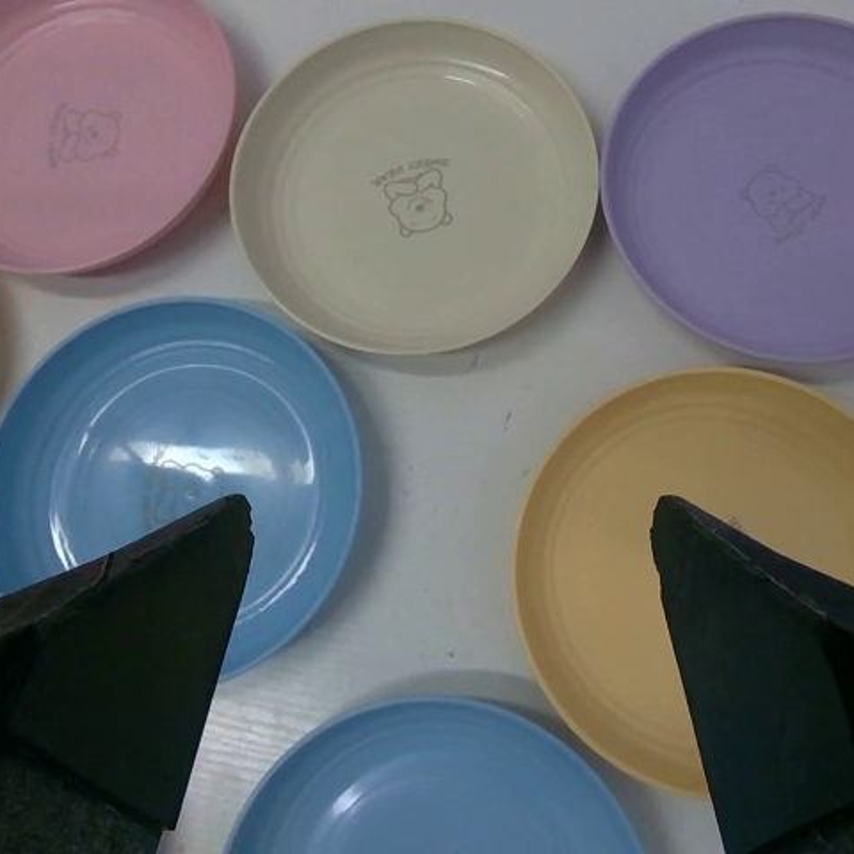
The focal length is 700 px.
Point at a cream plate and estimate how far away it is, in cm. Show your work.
Pixel: (413, 178)
Endpoints: (267, 285), (566, 85)
Apparent size = sqrt((566 - 267)**2 + (285 - 85)**2) = 360 px
Actual size ~ 19.4 cm
Distance = focal length * actual size / apparent size = 700 * 19.4 / 360 = 37.7 cm
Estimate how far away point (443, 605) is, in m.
0.35
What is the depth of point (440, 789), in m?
0.33
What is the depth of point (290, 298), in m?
0.37
